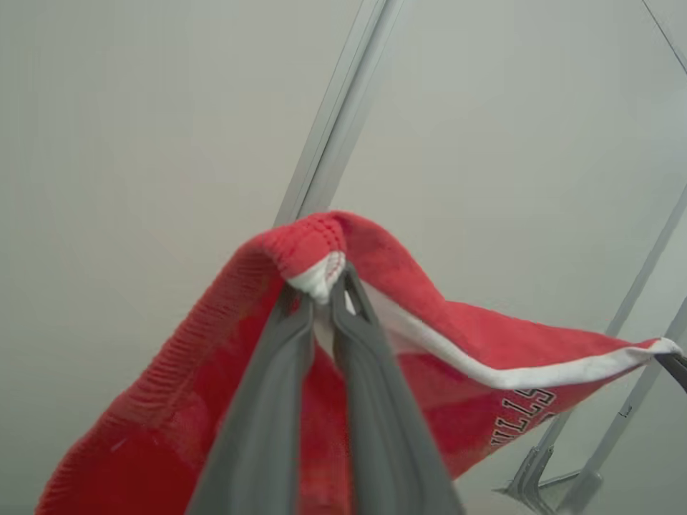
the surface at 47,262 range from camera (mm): 361
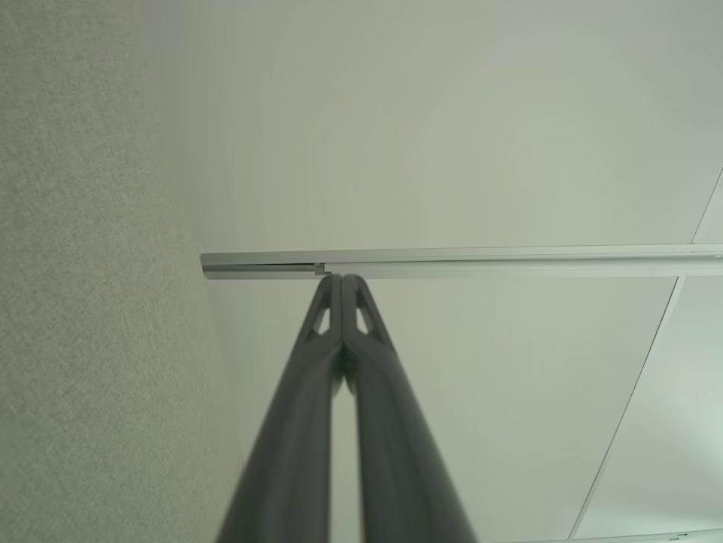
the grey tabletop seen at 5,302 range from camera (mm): 165
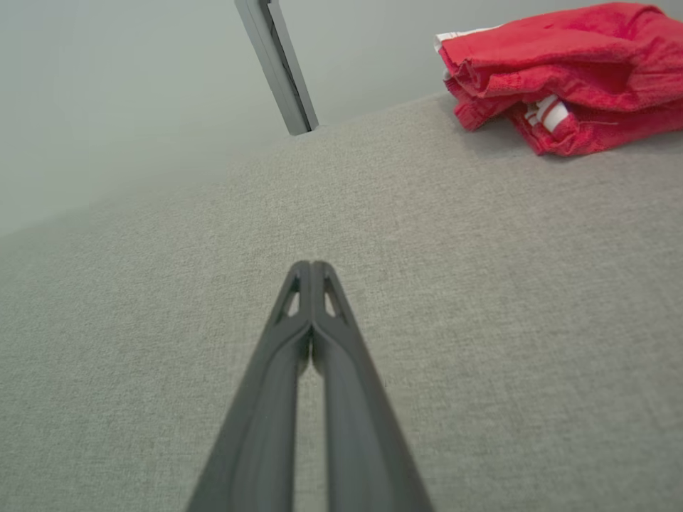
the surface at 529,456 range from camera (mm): 140
